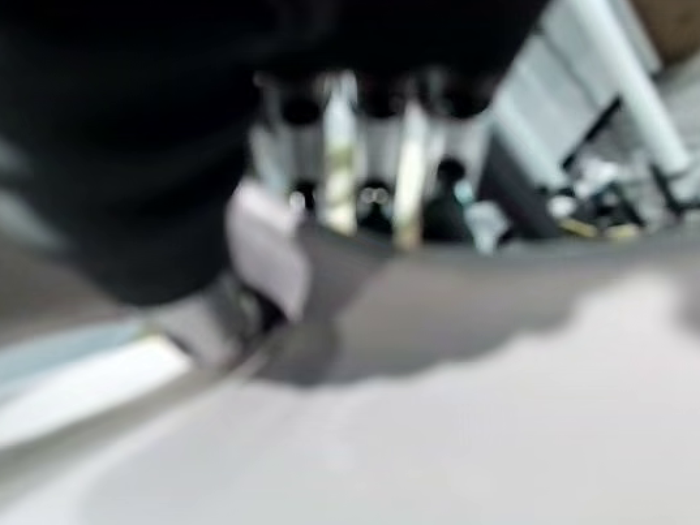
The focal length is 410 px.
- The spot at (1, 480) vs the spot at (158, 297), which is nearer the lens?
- the spot at (158, 297)
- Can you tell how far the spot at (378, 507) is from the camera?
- 8.0 cm
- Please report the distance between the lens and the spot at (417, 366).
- 9.1 cm
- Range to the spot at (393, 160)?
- 10.9 cm
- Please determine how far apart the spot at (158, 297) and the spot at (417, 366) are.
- 5.9 cm
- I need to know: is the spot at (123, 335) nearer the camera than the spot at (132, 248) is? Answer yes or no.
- no
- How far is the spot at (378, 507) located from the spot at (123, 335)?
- 14.8 cm
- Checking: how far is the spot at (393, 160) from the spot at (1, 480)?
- 14.9 cm
